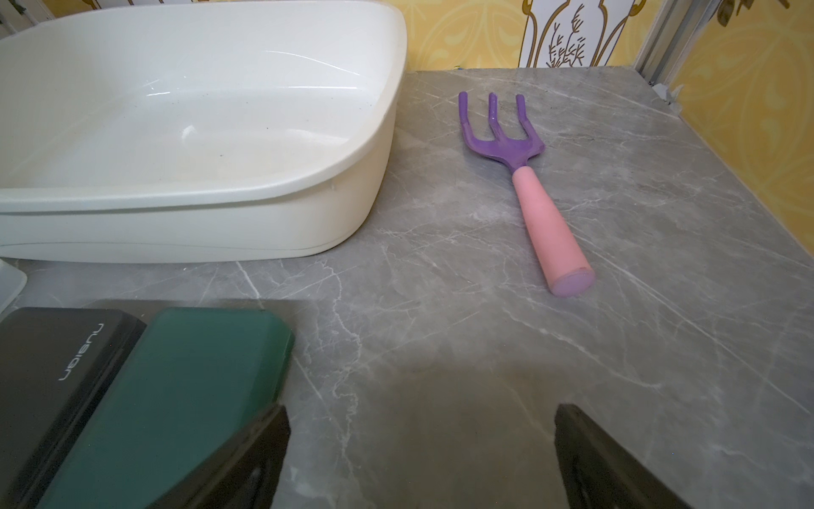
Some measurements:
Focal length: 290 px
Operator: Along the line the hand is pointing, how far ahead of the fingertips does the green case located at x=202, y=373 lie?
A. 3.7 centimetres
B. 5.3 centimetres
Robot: A.
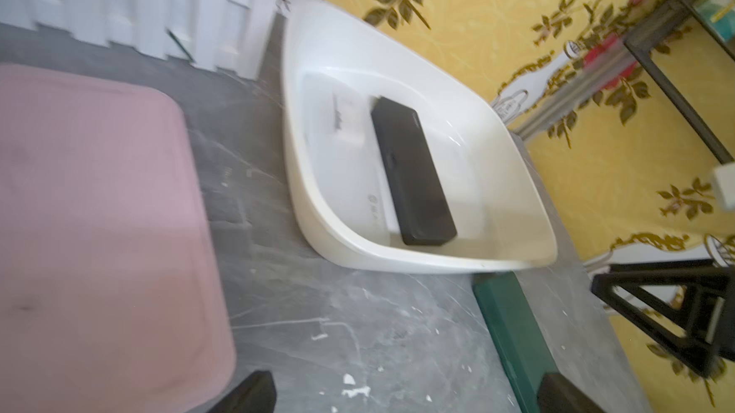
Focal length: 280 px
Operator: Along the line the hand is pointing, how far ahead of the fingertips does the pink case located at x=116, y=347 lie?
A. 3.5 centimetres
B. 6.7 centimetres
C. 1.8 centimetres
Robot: A.
